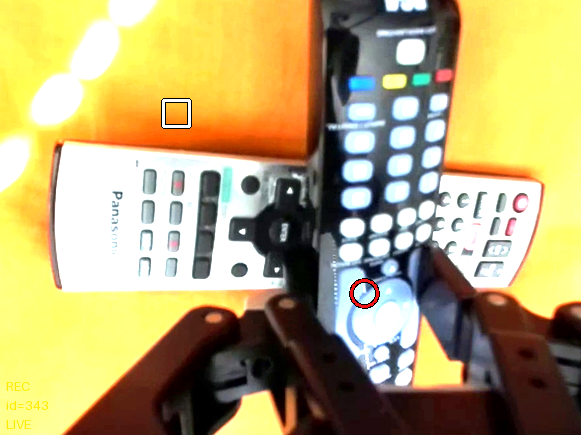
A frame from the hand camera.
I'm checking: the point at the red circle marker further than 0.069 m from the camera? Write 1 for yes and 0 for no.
1

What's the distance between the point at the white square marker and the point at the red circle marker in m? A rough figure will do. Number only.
0.09

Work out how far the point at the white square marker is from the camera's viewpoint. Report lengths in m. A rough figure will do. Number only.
0.17

